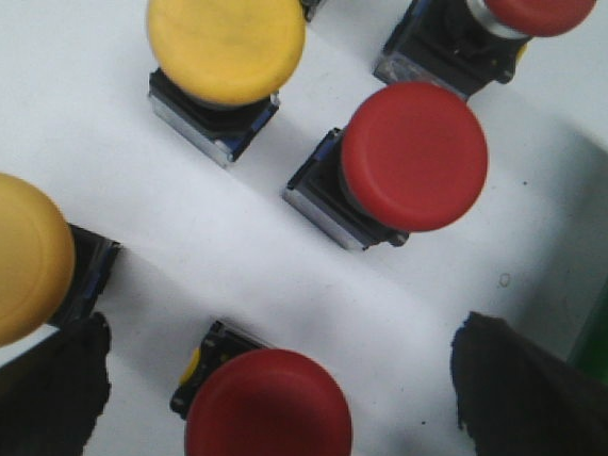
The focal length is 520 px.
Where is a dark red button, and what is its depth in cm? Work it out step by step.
Location: (546, 18)
Edge pixels: (497, 18), (585, 18)
Apparent size = 585 - 497 = 88 px
Physical size ~ 2.5 cm
Distance = focal length * physical size / apparent size = 520 * 2.5 / 88 = 14.8 cm
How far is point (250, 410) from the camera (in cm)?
11.7
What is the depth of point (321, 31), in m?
0.208
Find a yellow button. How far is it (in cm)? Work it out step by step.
Location: (10, 245)
Edge pixels: (9, 176), (9, 342)
Apparent size = 342 - 176 = 166 px
Physical size ~ 3.5 cm
Distance = focal length * physical size / apparent size = 520 * 3.5 / 166 = 11.0 cm
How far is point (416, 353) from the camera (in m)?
0.203
